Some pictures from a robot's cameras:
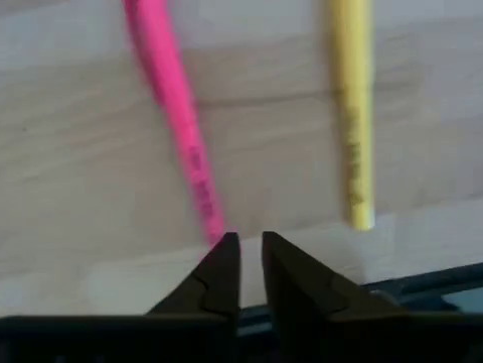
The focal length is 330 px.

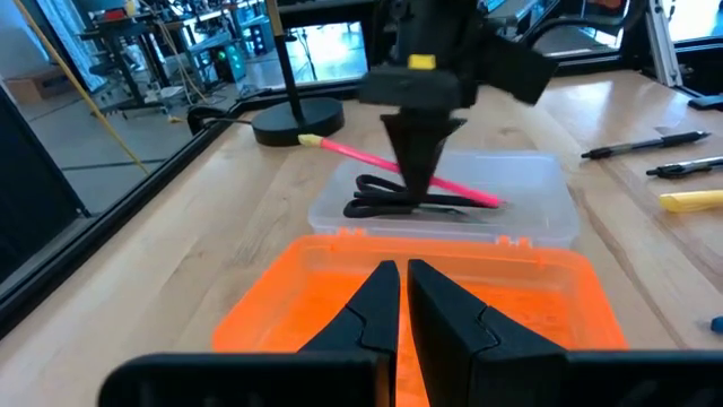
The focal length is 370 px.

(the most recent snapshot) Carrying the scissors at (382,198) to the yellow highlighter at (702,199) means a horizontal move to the right in the frame.
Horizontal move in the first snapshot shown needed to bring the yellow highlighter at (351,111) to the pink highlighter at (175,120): left.
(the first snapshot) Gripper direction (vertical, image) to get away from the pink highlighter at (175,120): down.
